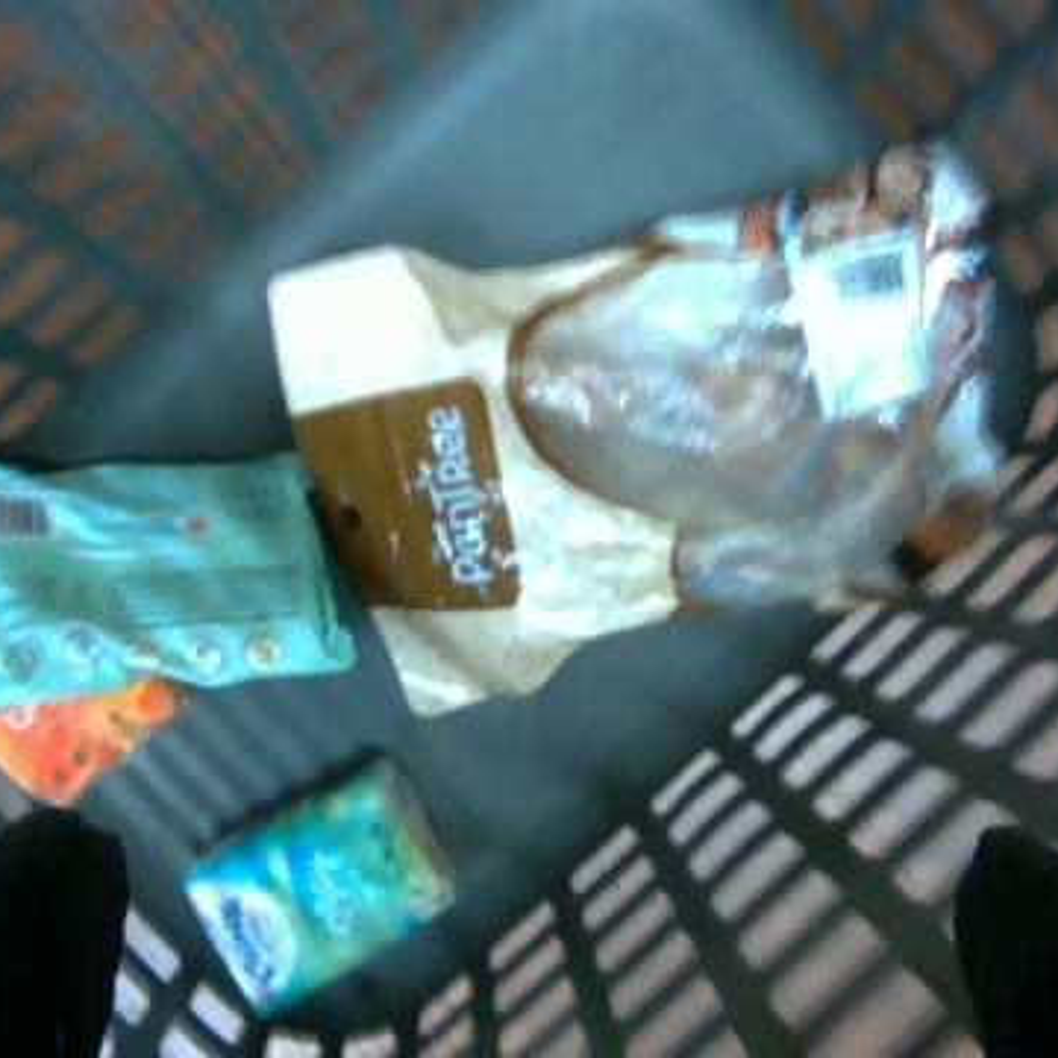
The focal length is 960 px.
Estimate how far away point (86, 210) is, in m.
0.251
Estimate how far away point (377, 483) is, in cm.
29.5
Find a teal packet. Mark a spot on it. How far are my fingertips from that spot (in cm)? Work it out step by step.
Where the fingertips would meet: pixel (520, 869), depth ≈ 9.5 cm
Teal packet: pixel (130, 571), depth ≈ 29.2 cm
Ahead = object depth - fingertip depth = 29.2 - 9.5 = 19.7 cm
Right of the fingertips ≈ -12.2 cm
Down from the fingertips ≈ -2.1 cm
Distance = sqrt(ahead^2 + right^2 + down^2) = sqrt(19.7^2 + (-12.2)^2 + (-2.1)^2) = 23.3 cm
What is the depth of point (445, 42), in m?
0.308
